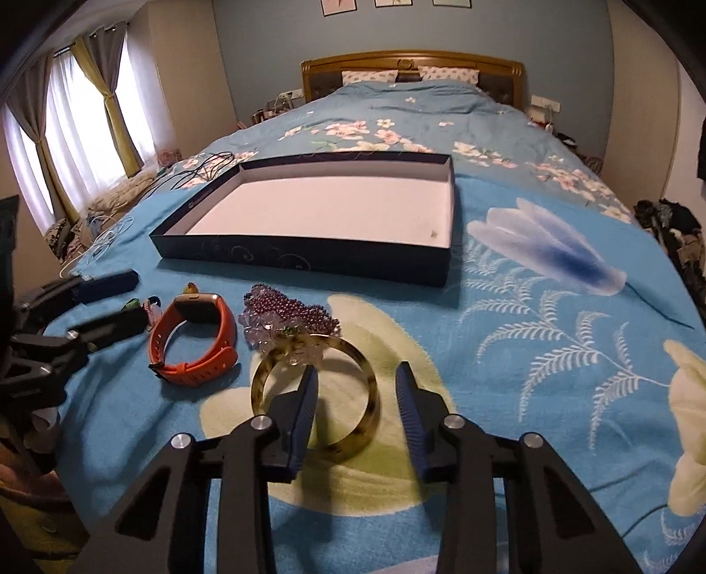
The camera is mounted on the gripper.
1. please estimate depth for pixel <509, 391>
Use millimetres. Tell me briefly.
116 mm or so.
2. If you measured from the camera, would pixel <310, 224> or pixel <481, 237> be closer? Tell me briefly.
Pixel <481, 237> is closer to the camera.
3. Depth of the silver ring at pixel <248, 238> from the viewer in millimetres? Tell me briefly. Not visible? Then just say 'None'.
None
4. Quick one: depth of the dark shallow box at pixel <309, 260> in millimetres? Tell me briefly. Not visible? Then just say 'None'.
187 mm from the camera.
